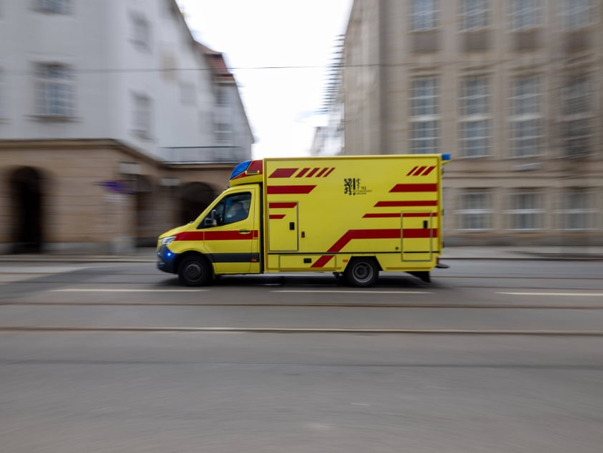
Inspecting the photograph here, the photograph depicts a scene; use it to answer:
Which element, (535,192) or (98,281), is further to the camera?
(535,192)

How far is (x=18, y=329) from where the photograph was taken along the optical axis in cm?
573

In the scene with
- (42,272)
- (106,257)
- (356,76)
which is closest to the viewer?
(42,272)

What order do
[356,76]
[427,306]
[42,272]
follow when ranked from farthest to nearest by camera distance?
[356,76] → [42,272] → [427,306]

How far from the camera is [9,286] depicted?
9388 mm

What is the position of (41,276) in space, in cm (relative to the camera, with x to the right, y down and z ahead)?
(-654, 125, 1116)

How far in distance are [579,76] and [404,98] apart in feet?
26.3

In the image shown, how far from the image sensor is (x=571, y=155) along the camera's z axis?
17603 millimetres

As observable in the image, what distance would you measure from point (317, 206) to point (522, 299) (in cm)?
412

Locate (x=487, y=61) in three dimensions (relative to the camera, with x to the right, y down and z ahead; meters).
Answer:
(9.32, -8.31, 22.94)

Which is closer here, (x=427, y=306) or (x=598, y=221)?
(x=427, y=306)

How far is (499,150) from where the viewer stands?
23.0 meters

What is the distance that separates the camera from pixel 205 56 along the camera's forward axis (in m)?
40.2

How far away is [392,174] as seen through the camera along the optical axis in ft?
29.7

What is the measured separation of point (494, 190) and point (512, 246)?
2912 mm

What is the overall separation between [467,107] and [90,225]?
18.8 metres

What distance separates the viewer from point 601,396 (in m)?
3.73

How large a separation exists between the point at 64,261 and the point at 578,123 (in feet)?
65.8

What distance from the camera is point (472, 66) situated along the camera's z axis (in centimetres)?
2298

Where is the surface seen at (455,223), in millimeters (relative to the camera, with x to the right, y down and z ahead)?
(7722, -158, 22826)

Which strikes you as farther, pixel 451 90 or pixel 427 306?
pixel 451 90

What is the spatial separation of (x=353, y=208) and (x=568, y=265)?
31.9 ft

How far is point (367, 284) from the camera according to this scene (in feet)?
30.4
